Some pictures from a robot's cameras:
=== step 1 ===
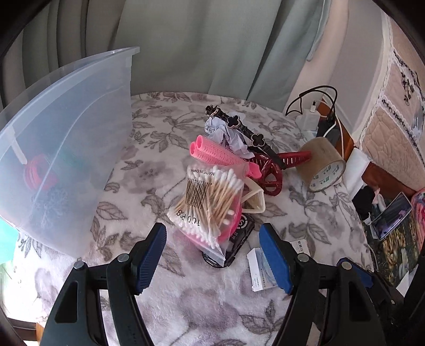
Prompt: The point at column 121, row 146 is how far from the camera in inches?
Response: approximately 9.5 inches

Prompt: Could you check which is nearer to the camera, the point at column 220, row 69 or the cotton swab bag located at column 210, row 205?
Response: the cotton swab bag located at column 210, row 205

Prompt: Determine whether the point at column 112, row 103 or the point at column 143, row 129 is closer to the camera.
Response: the point at column 112, row 103

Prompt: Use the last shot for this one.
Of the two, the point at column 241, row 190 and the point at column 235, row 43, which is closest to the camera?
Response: the point at column 241, row 190

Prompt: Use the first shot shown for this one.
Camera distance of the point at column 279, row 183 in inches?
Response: approximately 8.4 inches

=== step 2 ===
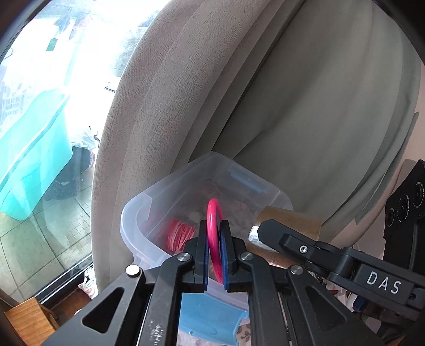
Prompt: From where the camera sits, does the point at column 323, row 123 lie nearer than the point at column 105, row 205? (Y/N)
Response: N

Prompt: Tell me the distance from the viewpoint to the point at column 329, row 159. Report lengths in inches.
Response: approximately 15.8 inches

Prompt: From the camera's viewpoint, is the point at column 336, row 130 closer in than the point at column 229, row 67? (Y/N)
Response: N

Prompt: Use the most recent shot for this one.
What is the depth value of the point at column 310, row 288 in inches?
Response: approximately 2.0 inches

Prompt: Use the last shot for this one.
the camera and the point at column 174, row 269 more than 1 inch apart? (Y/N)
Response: Y

